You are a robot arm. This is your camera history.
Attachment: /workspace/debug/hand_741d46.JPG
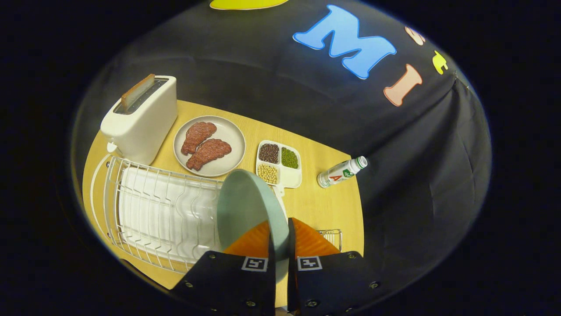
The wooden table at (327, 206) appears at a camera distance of 49 cm.
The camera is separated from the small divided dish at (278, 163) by 45 cm.
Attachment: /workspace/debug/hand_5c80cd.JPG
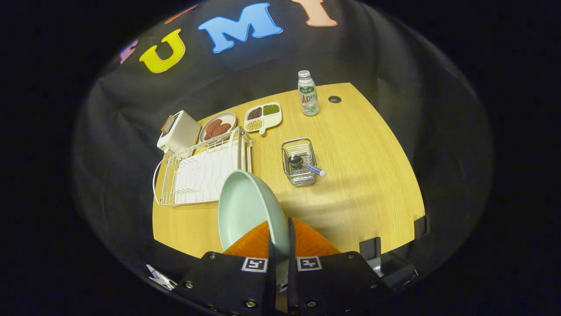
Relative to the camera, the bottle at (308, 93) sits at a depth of 40 cm.
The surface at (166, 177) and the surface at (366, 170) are 75 cm apart.
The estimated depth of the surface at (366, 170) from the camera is 35 cm.
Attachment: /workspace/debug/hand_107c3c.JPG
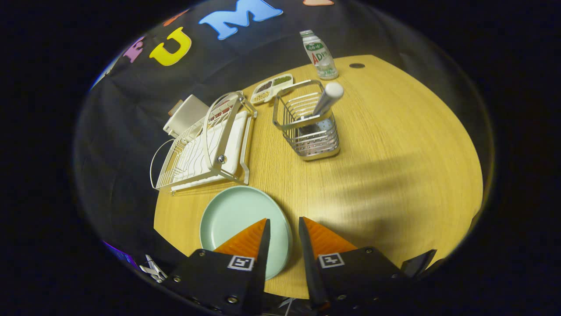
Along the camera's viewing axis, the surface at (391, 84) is 23 cm out.
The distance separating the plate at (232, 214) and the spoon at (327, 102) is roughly 25 cm.
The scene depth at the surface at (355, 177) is 18 cm.
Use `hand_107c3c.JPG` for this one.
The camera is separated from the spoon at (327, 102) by 10 cm.
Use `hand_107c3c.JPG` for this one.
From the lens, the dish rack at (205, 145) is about 20 cm away.
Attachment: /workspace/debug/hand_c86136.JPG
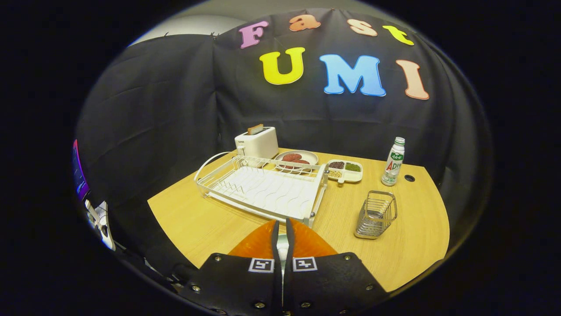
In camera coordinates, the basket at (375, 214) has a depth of 30 cm.
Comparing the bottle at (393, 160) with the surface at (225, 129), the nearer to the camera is the bottle at (393, 160).
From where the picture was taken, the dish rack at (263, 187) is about 49 cm away.
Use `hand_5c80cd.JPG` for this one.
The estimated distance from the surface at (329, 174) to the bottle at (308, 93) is 29 cm.
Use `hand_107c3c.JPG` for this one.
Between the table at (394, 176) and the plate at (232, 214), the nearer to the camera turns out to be the table.
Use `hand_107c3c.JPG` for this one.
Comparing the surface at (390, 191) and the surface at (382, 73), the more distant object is the surface at (382, 73).
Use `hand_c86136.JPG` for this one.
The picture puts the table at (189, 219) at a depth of 34 cm.
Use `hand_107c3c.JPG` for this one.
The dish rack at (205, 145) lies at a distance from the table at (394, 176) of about 28 cm.
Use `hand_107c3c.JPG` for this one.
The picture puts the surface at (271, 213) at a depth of 21 cm.
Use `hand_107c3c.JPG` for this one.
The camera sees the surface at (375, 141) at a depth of 19 cm.
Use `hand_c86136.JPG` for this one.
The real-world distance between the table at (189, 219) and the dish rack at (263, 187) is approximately 29 cm.
